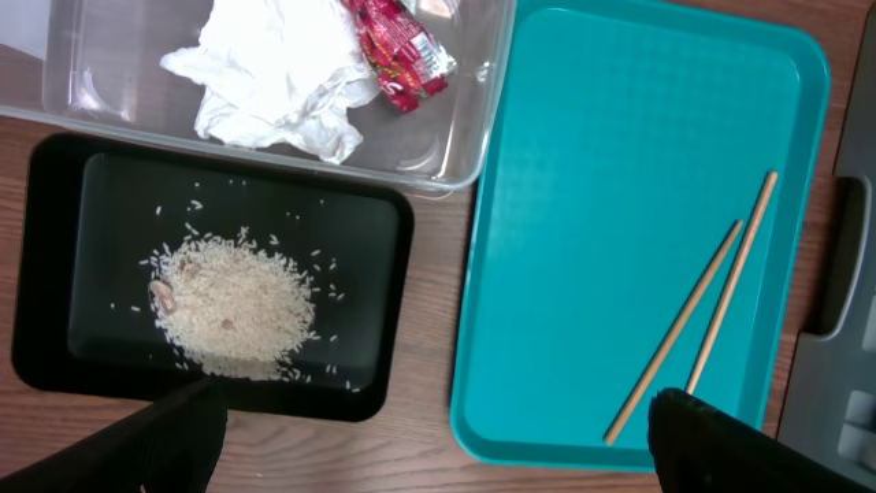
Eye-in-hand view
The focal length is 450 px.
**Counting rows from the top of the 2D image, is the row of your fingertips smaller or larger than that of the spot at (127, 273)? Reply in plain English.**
The row number is larger for the fingertips.

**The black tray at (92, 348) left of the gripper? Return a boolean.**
true

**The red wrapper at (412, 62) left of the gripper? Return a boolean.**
true

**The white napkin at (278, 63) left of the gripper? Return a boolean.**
true

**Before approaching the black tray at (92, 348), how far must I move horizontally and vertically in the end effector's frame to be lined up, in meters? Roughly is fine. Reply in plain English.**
The alignment correction needed for the black tray at (92, 348) in the tool frame is 0.28m left and 0.16m down.

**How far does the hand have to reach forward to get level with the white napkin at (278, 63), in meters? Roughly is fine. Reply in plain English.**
The gripper's remaining advance to be level with the white napkin at (278, 63) is 0.29m.

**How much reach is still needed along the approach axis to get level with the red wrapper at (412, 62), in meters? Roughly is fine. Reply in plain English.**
The red wrapper at (412, 62) lies ahead of the gripper tips, along the gripper axis, by 0.30m.

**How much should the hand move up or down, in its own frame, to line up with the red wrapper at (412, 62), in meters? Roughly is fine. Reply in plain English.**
The gripper's vertical error to the red wrapper at (412, 62), expressed in its own frame, is 0.05m up.

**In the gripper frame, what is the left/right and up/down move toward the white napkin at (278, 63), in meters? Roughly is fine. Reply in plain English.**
In the end effector's frame, pointing the fingers straight at the white napkin at (278, 63) calls for a shift of 0.12m left and 0.05m up.

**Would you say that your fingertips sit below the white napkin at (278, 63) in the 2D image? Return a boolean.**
True.

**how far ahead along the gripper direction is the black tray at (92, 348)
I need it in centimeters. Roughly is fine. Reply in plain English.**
The axial distance from the jaws to the black tray at (92, 348) is 22cm.

